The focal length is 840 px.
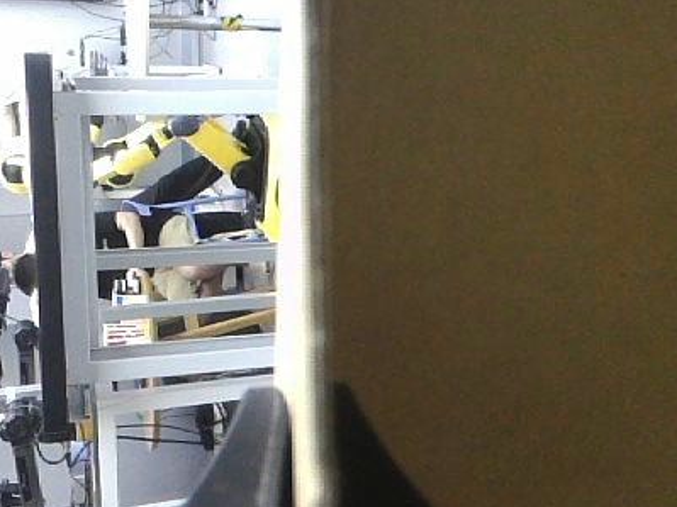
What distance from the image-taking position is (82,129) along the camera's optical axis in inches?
56.86

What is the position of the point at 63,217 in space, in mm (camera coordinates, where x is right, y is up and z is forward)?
(-492, 64, 1477)

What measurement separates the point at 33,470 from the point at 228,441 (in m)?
1.931

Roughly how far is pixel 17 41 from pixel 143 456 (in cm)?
287.7

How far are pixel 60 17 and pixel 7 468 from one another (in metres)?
3.186

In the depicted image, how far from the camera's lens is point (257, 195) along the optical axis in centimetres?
330.4

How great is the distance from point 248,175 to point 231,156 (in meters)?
0.100

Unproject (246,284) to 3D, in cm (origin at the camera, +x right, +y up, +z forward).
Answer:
(-40.4, -13.5, 367.9)

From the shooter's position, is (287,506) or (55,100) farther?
(55,100)

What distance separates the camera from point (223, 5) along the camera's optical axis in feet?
14.485

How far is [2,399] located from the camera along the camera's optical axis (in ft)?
6.373

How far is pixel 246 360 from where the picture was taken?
184.3cm

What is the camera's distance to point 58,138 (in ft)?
4.692

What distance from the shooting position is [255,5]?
3.985m

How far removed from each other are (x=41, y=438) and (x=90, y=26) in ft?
11.071

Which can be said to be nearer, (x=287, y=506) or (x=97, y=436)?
(x=287, y=506)

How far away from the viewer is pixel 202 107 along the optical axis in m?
1.594

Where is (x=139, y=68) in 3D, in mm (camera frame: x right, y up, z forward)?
(-631, 590, 2624)

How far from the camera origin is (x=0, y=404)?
194.2 cm

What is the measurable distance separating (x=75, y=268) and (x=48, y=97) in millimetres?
316
